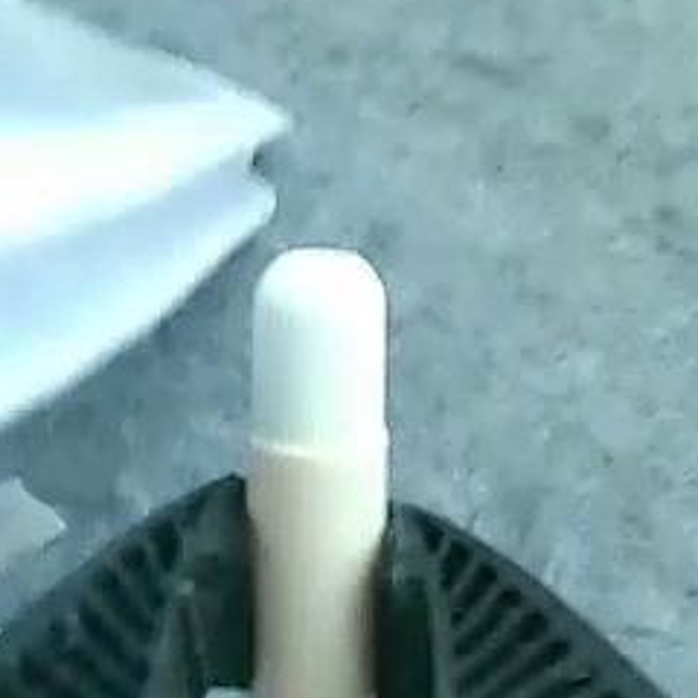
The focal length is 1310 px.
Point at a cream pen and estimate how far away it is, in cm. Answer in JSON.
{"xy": [315, 460], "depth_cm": 11.9}
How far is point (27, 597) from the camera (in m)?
0.24
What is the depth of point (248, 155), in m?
0.27
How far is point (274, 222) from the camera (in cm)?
27.0
